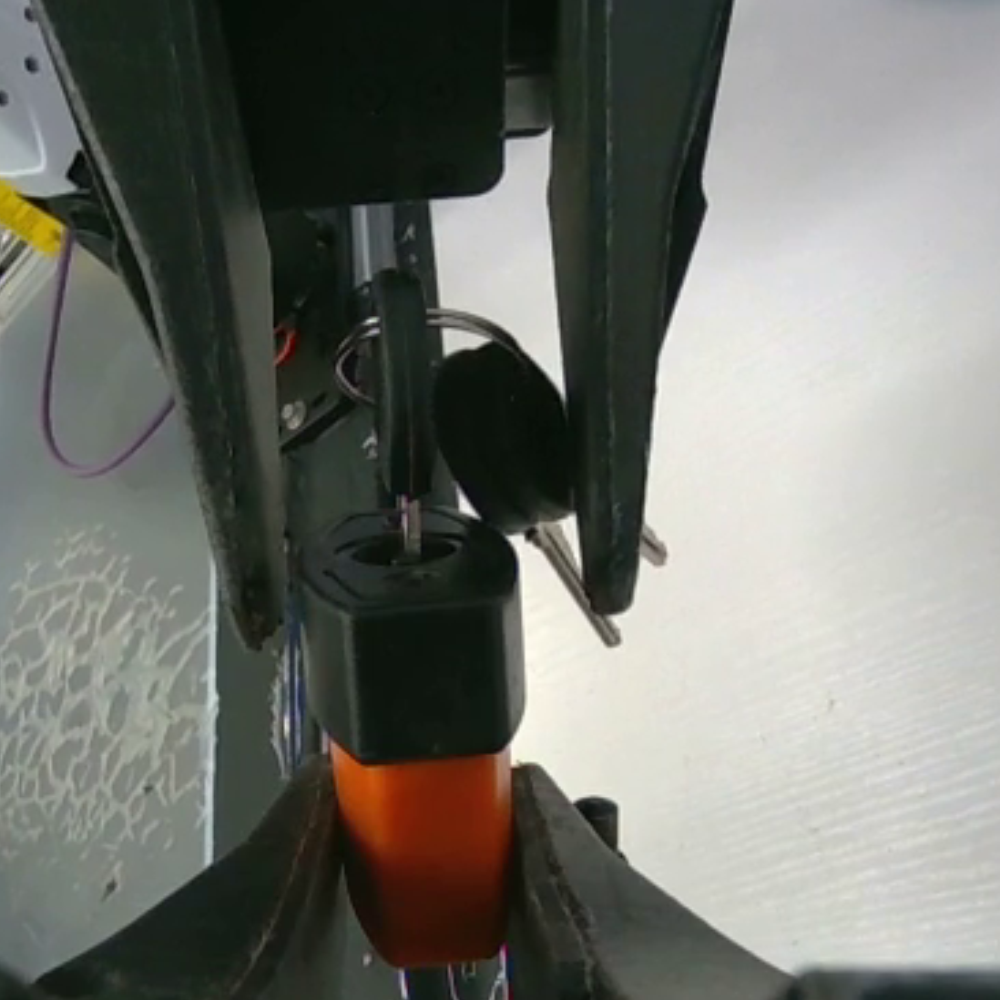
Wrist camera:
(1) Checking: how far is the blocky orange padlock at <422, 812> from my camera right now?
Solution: ~11.4 cm.
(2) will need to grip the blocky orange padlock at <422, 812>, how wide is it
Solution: ~1.9 cm.
